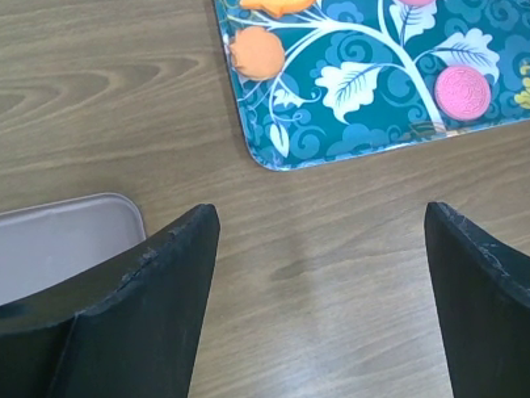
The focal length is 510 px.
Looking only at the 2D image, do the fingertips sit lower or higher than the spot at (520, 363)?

higher

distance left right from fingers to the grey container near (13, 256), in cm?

left by 19.2

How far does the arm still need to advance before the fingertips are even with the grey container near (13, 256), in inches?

2.8

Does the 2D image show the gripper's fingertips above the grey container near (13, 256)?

yes

